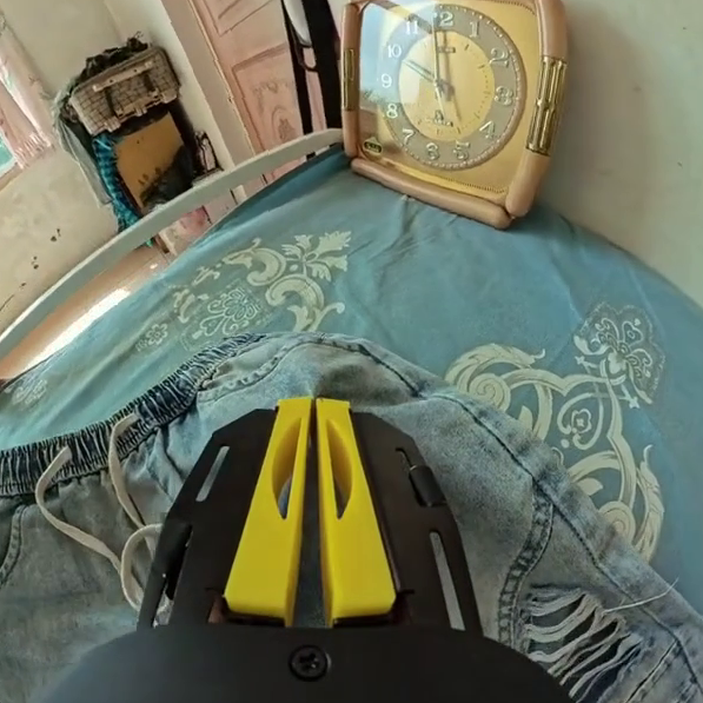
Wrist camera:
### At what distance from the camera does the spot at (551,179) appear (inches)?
14.0 in.

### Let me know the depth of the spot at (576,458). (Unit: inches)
7.7 in.

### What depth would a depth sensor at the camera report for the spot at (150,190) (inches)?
52.6 in.

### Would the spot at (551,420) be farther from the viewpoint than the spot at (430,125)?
No.

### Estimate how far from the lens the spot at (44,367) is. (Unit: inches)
14.3 in.

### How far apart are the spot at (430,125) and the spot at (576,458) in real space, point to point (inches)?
16.7 in.

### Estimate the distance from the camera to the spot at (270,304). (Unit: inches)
13.7 in.

